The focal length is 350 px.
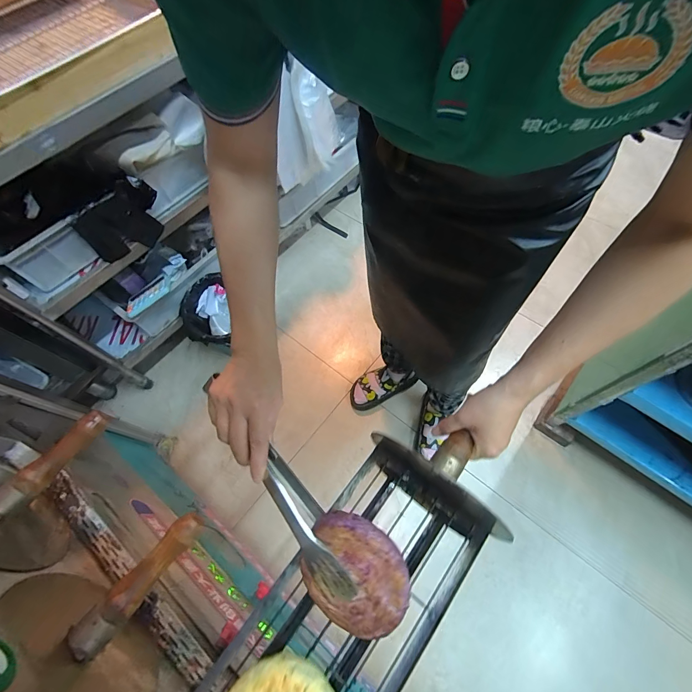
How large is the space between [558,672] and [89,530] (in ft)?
3.63

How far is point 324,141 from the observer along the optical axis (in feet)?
3.47

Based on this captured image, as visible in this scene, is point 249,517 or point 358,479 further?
point 249,517

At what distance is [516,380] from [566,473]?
928 mm

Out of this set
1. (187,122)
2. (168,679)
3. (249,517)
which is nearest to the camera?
(168,679)

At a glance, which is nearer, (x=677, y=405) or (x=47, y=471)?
(x=47, y=471)

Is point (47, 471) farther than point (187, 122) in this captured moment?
No

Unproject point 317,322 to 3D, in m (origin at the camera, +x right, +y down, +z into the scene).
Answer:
(-0.106, -0.087, 1.308)

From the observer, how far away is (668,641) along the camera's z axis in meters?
0.88

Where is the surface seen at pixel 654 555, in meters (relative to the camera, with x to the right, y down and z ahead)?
(0.845, 0.575, 0.947)

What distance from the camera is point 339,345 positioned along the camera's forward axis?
1252 mm

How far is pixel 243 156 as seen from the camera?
0.35 meters

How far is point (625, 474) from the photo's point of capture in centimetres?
104.3

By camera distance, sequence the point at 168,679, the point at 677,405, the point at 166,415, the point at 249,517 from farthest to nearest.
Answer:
the point at 166,415, the point at 249,517, the point at 677,405, the point at 168,679

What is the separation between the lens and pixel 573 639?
35.10 inches

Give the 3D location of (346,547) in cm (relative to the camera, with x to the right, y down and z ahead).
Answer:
(0.0, 19.5, 33.5)

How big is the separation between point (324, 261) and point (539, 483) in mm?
1101

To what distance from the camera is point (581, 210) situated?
18.56 inches

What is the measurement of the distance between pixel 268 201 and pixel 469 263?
0.34 meters

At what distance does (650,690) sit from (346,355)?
1165 mm

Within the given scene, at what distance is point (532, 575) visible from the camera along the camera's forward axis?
3.190 feet

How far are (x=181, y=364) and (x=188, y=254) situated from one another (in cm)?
39.4

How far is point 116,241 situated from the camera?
32.53 inches
